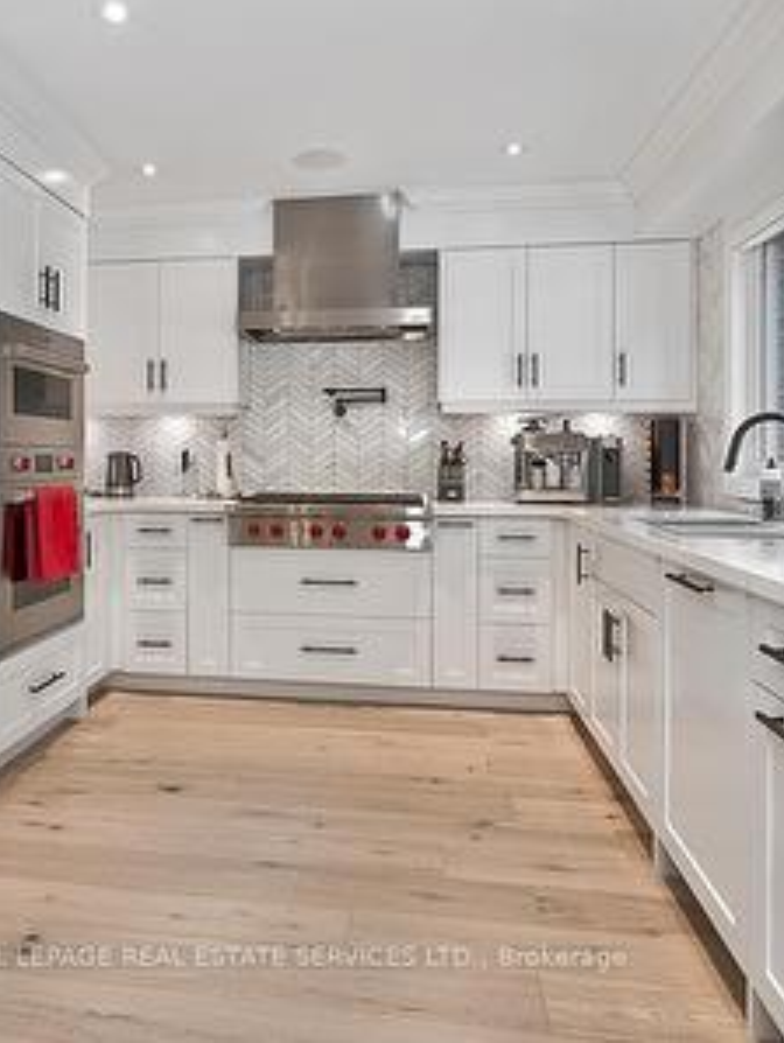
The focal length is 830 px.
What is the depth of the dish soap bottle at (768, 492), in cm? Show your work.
Edges: (770, 456), (770, 520)
Real size ~ 21.8 cm
Size in pixels = 520 - 456 = 64 px
Depth = focal length * real size / size in pixels = 830 * 21.8 / 64 = 282.7 cm
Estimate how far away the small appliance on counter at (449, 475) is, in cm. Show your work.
Edges: (452, 440), (450, 502)
Real size ~ 31.6 cm
Size in pixels = sqrt((452 - 450)**2 + (502 - 440)**2) = 62 px
Depth = focal length * real size / size in pixels = 830 * 31.6 / 62 = 423.0 cm
